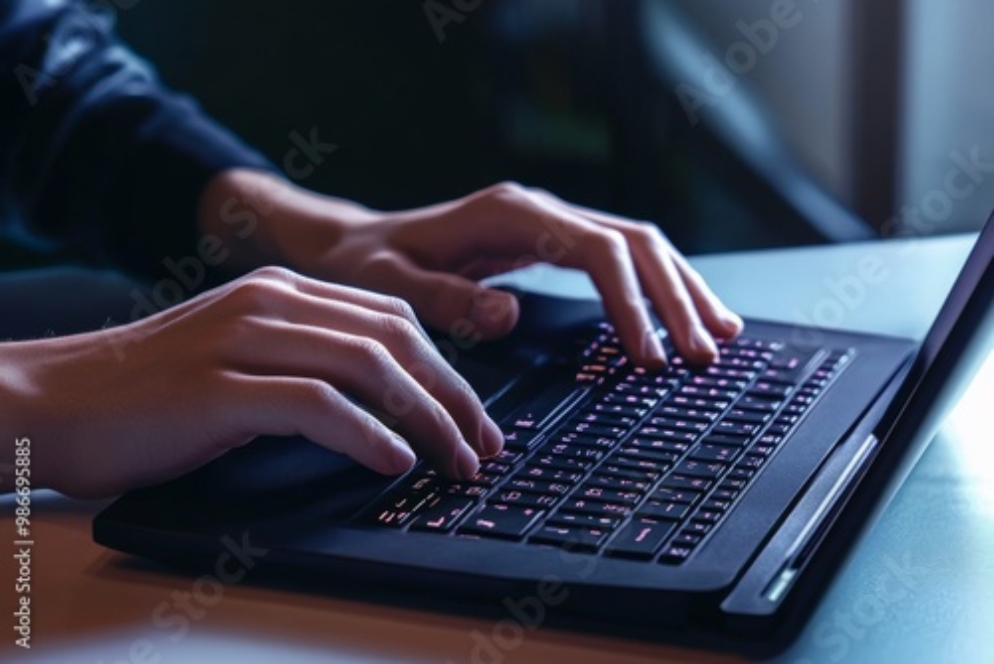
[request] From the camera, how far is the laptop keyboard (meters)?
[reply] 1.01 m.
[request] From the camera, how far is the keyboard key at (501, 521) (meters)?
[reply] 0.94 m.
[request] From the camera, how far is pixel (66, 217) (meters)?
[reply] 1.51 m.
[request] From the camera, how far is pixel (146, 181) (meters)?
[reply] 1.46 m.
